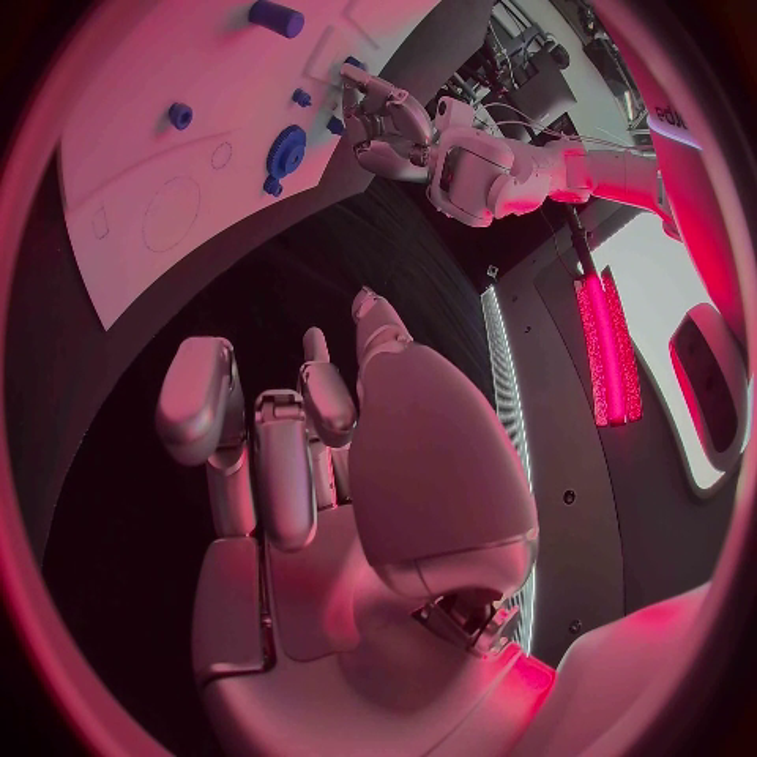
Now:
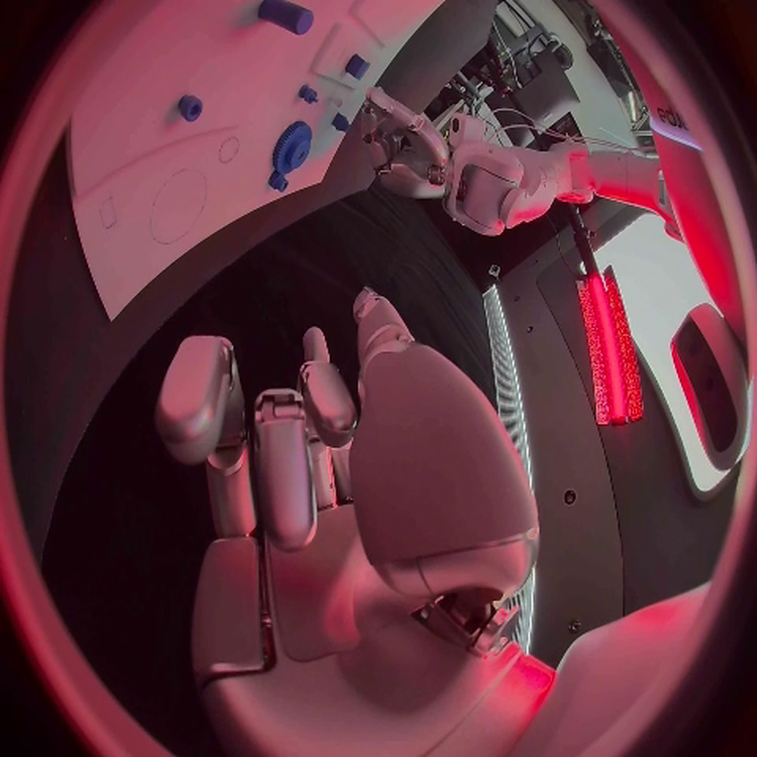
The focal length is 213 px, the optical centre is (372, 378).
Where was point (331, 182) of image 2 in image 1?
[327, 185]
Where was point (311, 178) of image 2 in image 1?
[306, 182]
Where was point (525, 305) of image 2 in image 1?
[523, 305]
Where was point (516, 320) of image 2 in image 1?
[514, 321]
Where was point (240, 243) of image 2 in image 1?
[236, 249]
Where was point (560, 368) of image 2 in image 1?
[558, 368]
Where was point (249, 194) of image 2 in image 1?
[244, 200]
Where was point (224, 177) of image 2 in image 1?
[218, 183]
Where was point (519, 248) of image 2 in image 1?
[517, 249]
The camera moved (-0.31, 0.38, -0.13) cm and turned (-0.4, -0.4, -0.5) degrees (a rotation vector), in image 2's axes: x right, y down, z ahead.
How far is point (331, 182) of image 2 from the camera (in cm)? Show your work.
Same point in image 1: (327, 185)
Lens distortion: too large to triangulate
Depth ≈ 41.5 cm
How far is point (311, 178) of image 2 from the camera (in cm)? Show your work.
Same point in image 1: (306, 182)
Lens distortion: too large to triangulate
Depth ≈ 31.2 cm
